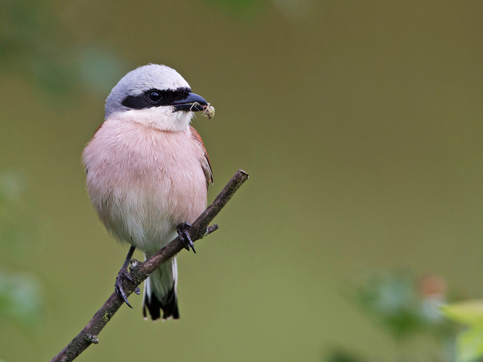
**Question:** is the bird further away than 500 millimeters from cam
Write 1 for yes and 0 for no.
**Answer:** 0

**Question:** Is the distance from the camera to the surface at column 22, row 0 smaller than the distance from the camera to the surface at column 373, row 294? Write 1 for yes and 0 for no.
**Answer:** 0

**Question:** Report the depth value at the surface at column 179, row 204. Answer in millimetres. Roughly is fine. Leave out the unit.
**Answer:** 326

**Question:** Camera-to-surface at column 413, row 302 range? Answer in millimetres. Roughly is fine. Leave out the unit.
**Answer:** 301

**Question:** Distance between the bird @ column 150, row 174 and the surface at column 22, row 0 please
Answer in millimetres. Roughly is fine. Leave out the unit.
**Answer:** 110

**Question:** How far is the surface at column 413, row 302 from the surface at column 179, row 204? Answer in millimetres. Roughly is fine. Leave out the unit.
**Answer:** 114

